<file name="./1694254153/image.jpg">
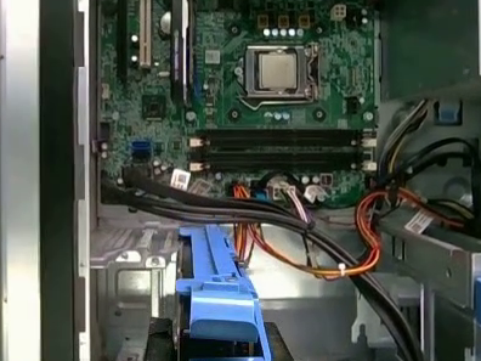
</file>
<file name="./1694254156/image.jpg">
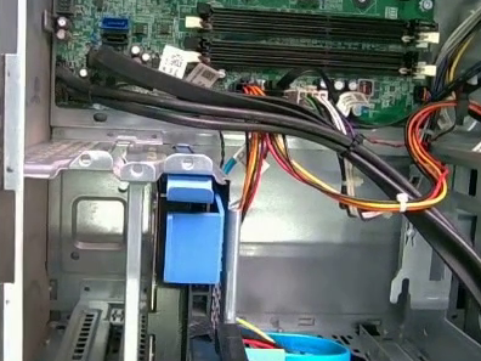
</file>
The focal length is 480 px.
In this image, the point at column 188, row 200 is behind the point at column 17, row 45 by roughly 25mm.
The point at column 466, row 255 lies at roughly 247mm from the camera.
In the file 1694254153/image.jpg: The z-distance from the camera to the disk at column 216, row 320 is 124mm.
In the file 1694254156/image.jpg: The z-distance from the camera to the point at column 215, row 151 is 318mm.
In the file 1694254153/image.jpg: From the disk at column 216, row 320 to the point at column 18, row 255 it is 365mm.
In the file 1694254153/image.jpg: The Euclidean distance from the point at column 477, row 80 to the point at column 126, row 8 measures 277mm.
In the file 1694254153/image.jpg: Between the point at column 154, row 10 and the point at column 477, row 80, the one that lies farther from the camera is the point at column 154, row 10.
